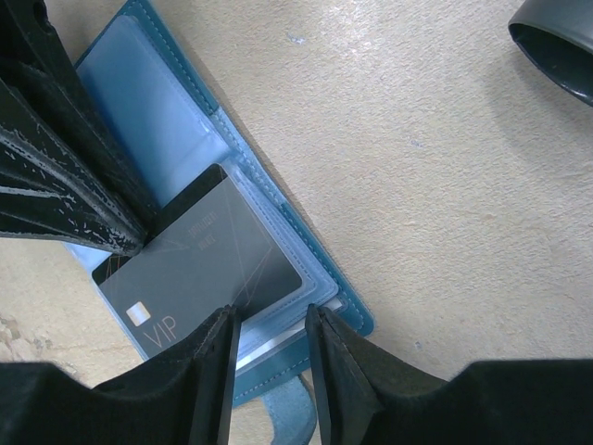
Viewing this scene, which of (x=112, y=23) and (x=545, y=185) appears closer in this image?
(x=545, y=185)

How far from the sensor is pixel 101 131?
140 mm

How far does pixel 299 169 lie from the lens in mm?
149

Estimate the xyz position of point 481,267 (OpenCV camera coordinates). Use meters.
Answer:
(0.062, 0.015, 0.136)

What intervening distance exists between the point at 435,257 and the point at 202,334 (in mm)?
82

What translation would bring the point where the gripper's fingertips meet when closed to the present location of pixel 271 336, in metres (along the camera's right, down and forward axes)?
(-0.001, 0.007, 0.011)

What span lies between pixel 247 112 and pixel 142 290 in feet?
0.281

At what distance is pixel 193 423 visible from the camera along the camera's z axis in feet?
0.258

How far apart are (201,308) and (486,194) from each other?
0.369ft

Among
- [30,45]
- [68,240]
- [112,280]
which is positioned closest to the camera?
[30,45]

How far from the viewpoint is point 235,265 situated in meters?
0.152

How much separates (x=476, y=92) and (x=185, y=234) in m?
0.112

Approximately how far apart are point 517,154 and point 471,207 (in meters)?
0.021

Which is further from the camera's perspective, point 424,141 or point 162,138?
point 162,138

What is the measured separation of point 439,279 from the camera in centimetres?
14.1

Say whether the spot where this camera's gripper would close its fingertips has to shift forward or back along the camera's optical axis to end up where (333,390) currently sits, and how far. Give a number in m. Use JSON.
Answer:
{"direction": "back", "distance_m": 0.042}

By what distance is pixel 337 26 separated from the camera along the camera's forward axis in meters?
0.137

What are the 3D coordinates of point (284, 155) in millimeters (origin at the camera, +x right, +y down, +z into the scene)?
(-4, -25, 150)

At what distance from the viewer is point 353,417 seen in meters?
0.077

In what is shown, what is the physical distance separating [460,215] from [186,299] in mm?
108

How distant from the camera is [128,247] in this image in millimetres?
150

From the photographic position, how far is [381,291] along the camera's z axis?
0.148 m

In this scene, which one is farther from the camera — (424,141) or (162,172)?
(162,172)

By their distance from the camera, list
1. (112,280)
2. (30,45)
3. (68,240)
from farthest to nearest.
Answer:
1. (112,280)
2. (68,240)
3. (30,45)

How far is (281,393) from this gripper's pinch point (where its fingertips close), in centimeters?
3.8

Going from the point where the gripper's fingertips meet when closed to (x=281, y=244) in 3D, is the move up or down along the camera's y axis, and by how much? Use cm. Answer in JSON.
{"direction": "up", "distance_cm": 3.0}

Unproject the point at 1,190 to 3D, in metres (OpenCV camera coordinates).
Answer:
(-0.093, -0.010, 0.122)
